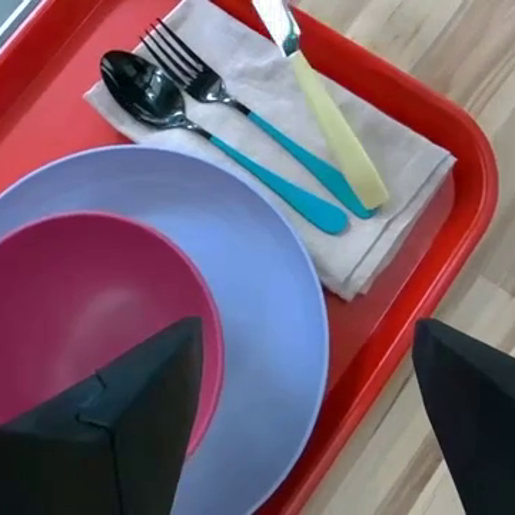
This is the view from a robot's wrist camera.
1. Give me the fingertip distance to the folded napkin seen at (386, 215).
21.9 cm
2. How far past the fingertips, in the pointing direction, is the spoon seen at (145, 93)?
24.3 cm
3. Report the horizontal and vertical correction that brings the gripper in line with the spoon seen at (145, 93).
10.0 cm left, then 5.6 cm up
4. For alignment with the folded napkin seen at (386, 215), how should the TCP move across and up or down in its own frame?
6.5 cm right, then 2.1 cm down
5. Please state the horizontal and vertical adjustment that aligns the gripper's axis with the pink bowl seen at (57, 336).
14.0 cm left, then 8.2 cm down
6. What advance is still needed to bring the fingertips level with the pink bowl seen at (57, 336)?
14.9 cm
